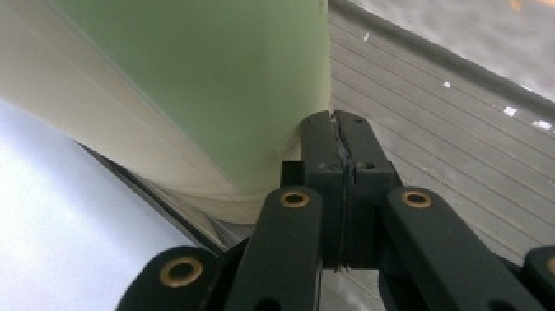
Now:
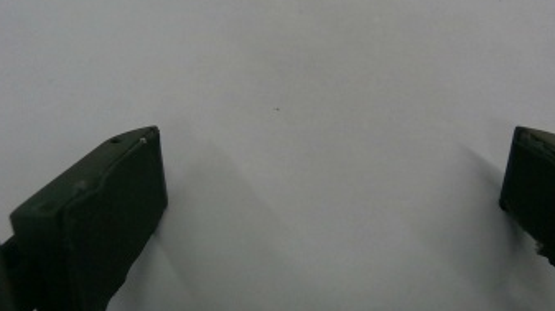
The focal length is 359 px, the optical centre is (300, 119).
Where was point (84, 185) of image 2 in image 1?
on the gripper
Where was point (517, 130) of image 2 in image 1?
on the gripper
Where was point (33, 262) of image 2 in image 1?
on the gripper
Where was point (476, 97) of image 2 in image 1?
out of view
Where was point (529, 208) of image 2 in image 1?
on the gripper
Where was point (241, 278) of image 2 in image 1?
out of view
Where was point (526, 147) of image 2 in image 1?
on the gripper
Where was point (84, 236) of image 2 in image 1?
on the gripper
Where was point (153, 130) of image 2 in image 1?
on the gripper
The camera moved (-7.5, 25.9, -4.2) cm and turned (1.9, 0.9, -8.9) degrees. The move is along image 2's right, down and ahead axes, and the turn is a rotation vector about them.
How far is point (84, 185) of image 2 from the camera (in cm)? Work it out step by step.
Match in image 1: it moves with the camera, so can't triangulate
Estimated depth ≈ 6.1 cm
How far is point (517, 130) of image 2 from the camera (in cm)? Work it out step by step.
Match in image 1: it moves with the camera, so can't triangulate
Estimated depth ≈ 8.0 cm
